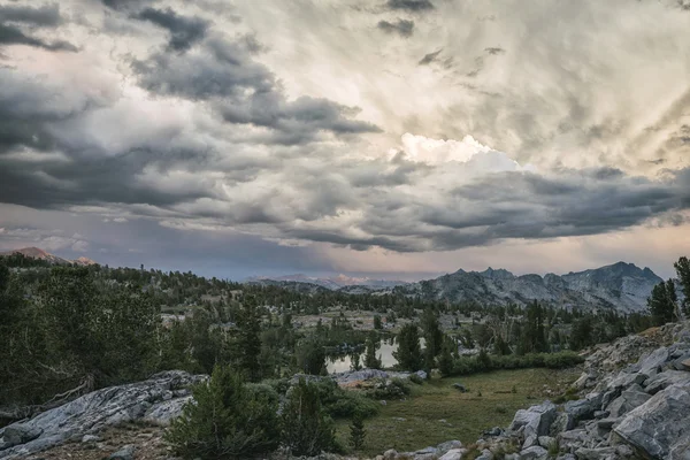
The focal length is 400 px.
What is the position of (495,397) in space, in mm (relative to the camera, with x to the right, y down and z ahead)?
(16911, 18854, 45562)

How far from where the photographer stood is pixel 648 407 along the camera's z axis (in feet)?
45.4

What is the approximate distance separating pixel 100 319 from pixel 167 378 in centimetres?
928

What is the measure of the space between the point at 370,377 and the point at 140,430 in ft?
137

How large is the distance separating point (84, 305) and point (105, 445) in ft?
59.7

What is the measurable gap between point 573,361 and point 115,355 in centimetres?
6321

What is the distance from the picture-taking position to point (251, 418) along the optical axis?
19125mm

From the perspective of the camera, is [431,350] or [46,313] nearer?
[46,313]

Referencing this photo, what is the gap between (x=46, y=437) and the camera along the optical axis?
2117 centimetres

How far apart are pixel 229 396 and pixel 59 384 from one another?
26621mm

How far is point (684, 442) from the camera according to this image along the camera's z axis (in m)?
12.0

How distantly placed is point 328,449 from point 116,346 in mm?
23557

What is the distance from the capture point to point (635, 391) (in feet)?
55.4

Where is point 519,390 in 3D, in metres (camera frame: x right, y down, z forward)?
(21.29, 19.60, 49.41)

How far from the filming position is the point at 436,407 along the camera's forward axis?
40844mm

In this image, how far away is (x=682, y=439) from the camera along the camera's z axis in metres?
12.1

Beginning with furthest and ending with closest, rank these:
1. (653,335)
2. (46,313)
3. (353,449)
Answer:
(653,335) > (46,313) > (353,449)

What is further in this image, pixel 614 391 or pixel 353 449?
pixel 353 449

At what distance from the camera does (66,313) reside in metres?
33.2

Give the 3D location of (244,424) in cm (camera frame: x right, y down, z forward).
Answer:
(-470, 911, 1891)

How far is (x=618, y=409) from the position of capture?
16344mm

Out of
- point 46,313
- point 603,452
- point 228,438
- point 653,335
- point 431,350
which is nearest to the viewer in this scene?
point 603,452

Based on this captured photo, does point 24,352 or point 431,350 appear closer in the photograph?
point 24,352
